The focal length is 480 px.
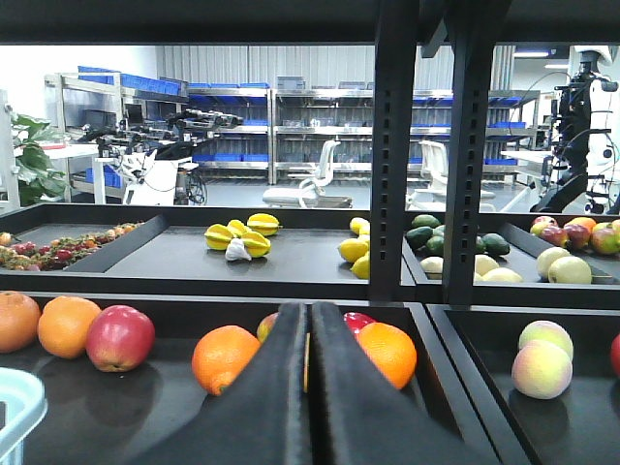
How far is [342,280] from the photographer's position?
0.91 meters

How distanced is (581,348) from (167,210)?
4.062ft

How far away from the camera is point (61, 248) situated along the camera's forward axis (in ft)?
4.03

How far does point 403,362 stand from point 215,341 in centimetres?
24.8

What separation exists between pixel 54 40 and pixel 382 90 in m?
0.85

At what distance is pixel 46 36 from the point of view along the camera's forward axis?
1141 millimetres

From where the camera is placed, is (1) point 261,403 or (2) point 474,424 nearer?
(1) point 261,403

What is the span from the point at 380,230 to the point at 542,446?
14.56 inches

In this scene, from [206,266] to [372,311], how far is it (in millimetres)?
538

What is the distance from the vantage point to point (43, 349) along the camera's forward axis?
0.78 m

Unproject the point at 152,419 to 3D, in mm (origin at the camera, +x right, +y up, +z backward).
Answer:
(-198, -253, -602)

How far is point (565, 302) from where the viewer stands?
86.9 centimetres

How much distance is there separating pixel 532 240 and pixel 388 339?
0.86 m

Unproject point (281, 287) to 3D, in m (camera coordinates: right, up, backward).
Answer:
(-0.057, -0.133, -0.901)

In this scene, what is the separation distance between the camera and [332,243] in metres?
1.40

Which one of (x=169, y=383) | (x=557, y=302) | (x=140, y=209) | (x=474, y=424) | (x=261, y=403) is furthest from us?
(x=140, y=209)

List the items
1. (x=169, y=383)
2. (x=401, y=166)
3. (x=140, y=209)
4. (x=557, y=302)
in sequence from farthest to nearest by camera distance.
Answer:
(x=140, y=209) → (x=557, y=302) → (x=401, y=166) → (x=169, y=383)

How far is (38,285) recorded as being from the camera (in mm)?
919

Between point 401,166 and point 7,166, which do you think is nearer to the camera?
point 401,166

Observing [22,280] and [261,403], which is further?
[22,280]

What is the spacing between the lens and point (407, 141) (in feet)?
2.54

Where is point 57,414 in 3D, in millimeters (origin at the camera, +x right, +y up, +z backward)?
(-320, -249, -609)

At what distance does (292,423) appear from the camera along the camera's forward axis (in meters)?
0.07
